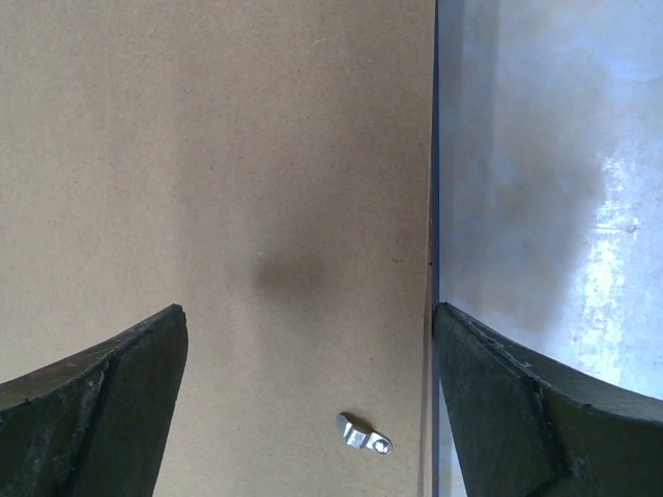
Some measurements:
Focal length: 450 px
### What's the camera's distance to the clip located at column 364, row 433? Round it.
17 cm

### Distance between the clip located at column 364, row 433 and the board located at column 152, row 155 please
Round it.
14 cm

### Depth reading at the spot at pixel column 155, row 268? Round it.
20 cm

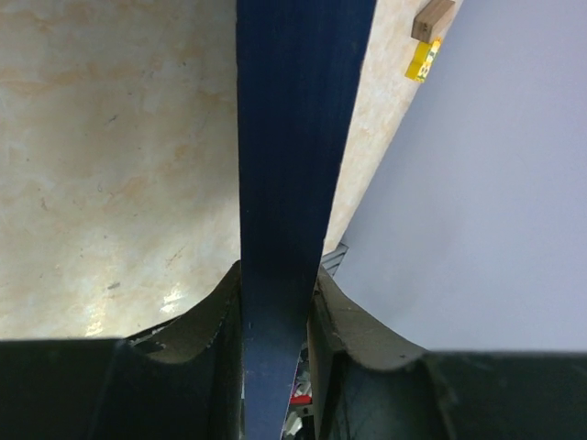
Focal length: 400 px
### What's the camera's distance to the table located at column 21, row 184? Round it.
23 cm

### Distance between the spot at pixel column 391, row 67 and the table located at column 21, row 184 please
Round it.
50 cm

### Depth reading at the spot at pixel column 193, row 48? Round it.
28 cm

